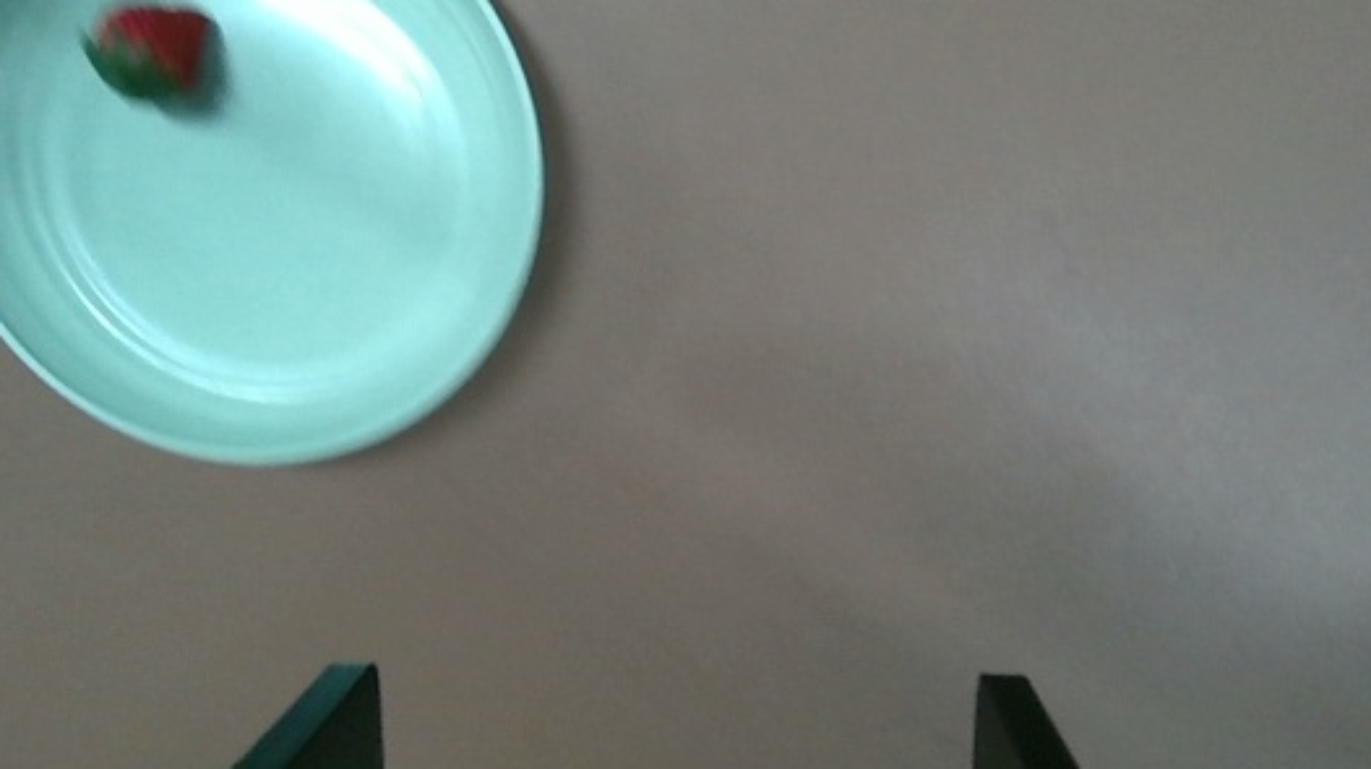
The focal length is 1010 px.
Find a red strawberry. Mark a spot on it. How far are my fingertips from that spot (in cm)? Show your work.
Where the fingertips would meet: at (679, 729), depth ≈ 16.4 cm
Red strawberry: at (147, 48), depth ≈ 31.5 cm
Forward = object depth − fingertip depth = 31.5 − 16.4 = 15.1 cm
Right of the fingertips ≈ -17.7 cm
Down from the fingertips ≈ -15.6 cm
Straight-line distance = √(forward² + right² + down²) = √(15.1² + (-17.7)² + (-15.6)²) = 28.0 cm
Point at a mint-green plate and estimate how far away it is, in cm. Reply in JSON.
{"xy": [261, 277], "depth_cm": 35.4}
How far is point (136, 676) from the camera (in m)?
0.38
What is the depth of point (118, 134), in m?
0.34
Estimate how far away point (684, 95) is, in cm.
35.6
